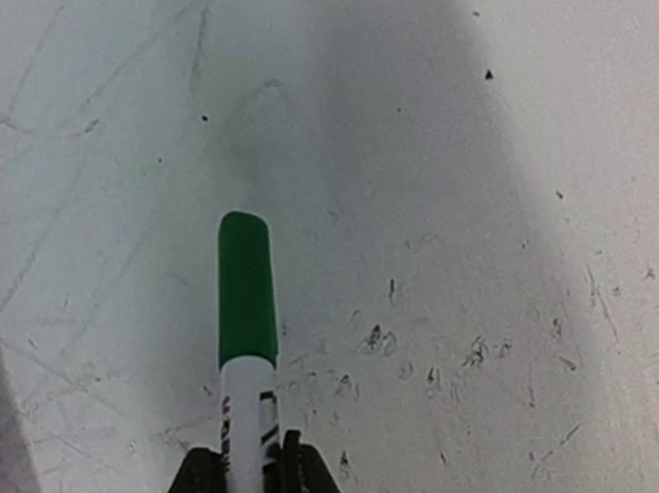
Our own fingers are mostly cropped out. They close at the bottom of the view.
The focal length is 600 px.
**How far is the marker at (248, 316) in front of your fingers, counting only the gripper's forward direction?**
3.0 centimeters ahead.

